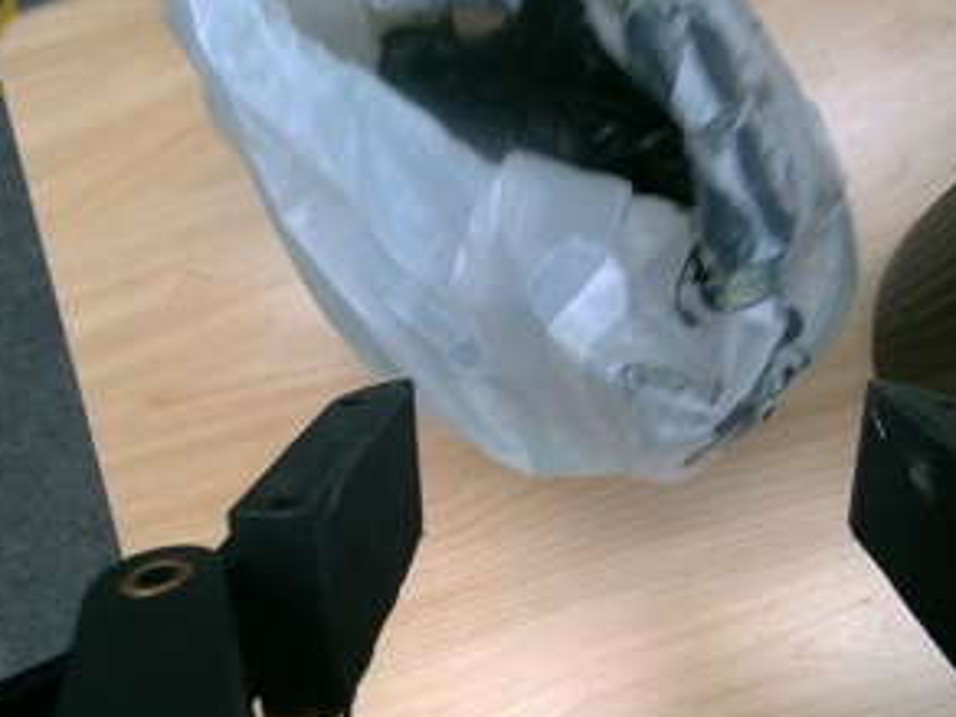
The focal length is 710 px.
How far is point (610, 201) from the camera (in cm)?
20.2
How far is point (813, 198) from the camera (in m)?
0.196
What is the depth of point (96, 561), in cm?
102.6
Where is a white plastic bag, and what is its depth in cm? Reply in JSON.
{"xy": [604, 319], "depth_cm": 18.5}
